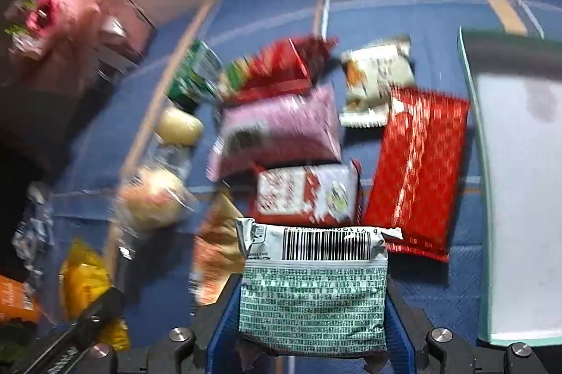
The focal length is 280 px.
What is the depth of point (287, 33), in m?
0.287
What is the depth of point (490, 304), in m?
0.133
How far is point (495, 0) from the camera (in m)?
0.212
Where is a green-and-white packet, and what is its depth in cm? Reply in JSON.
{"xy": [313, 296], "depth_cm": 9.8}
